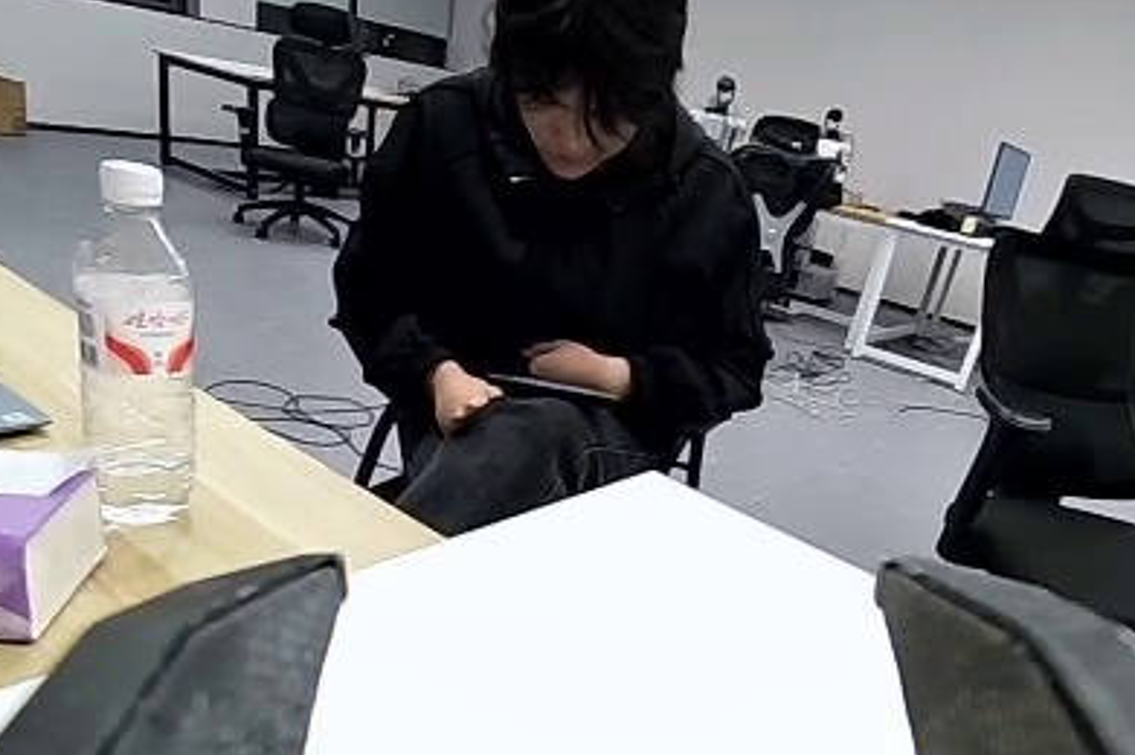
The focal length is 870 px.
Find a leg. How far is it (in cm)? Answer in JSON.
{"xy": [538, 451], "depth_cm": 90.4}
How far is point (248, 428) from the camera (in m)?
0.73
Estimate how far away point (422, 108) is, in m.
1.05
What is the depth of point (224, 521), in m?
0.60
